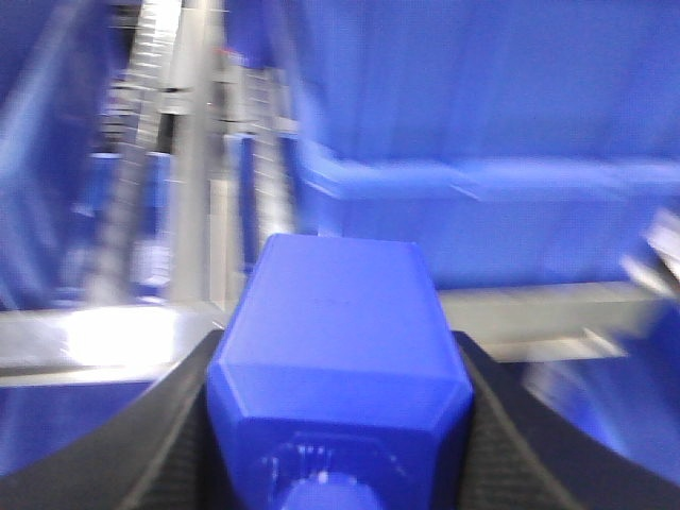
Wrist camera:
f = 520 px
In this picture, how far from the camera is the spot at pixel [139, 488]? About 6.2 centimetres.
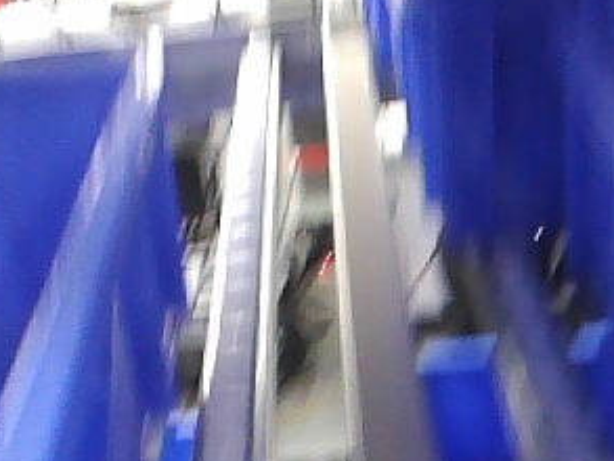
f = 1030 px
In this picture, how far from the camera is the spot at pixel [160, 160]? About 50.2 centimetres.
